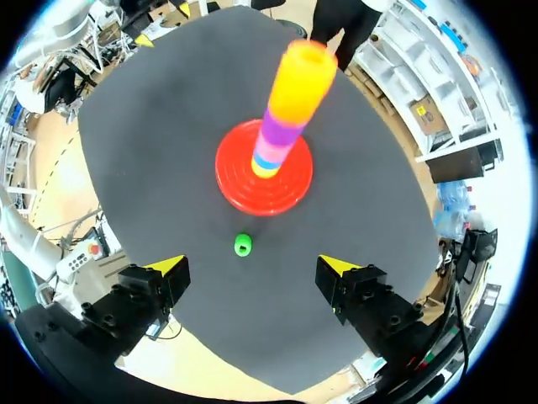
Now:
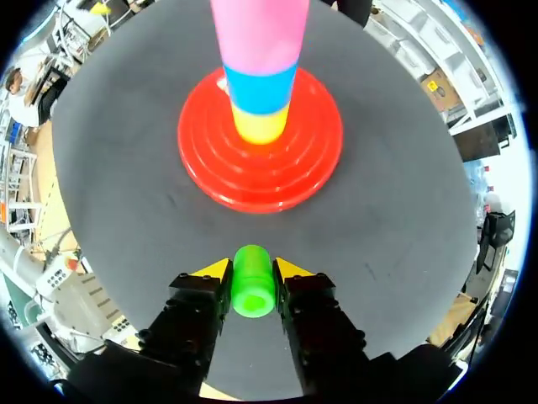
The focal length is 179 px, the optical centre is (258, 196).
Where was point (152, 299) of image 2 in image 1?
hidden
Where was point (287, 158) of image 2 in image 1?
[279, 186]
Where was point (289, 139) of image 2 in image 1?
[281, 175]
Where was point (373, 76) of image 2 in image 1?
[346, 125]
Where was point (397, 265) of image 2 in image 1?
[348, 255]
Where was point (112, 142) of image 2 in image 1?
[156, 157]
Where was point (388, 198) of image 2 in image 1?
[342, 211]
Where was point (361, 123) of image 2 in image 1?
[328, 162]
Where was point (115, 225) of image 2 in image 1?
[158, 217]
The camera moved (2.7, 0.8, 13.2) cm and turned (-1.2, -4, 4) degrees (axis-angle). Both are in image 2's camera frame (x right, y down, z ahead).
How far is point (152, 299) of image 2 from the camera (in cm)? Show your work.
In image 1: hidden, so can't triangulate
Estimated depth ≈ 17.7 cm
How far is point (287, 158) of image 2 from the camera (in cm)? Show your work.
In image 1: (279, 186)
Lens distortion: small
With the camera's turn undone = (279, 186) rotated by (1.2, 4, -4) degrees = (291, 180)
Parallax in y = 180 − 158 = 22 px
Pixels from centre = 180 − 196 = -16 px
Depth = (focal length × move down − pixels from centre × move ahead) ÷ parallax = (179 × 0.8 − (-16) × 13.2) ÷ 22 = (143.2 − (-211.2)) ÷ 22 = 354.4 ÷ 22 = 16.1 cm
